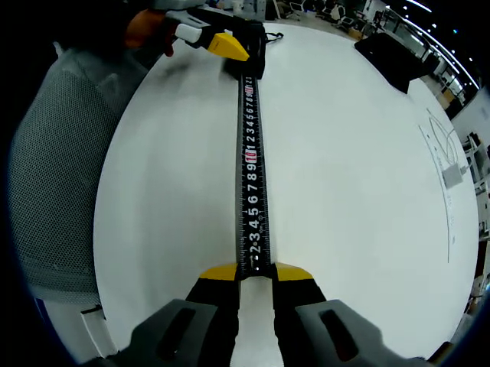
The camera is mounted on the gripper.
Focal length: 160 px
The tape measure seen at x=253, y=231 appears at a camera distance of 12.1 cm.
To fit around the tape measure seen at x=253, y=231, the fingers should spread 2.3 cm.
